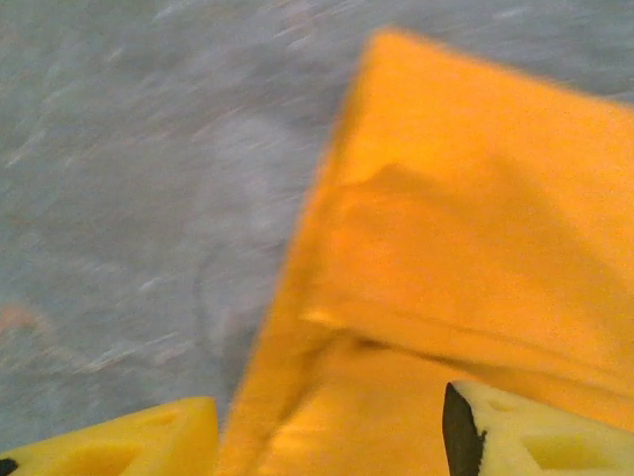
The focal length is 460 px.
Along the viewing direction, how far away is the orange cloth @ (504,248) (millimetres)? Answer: 144
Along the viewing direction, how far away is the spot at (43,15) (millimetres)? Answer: 158
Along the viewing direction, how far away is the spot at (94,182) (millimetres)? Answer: 155
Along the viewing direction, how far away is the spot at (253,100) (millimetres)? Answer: 156
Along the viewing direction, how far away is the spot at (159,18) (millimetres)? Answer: 157
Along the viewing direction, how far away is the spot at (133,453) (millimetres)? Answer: 70
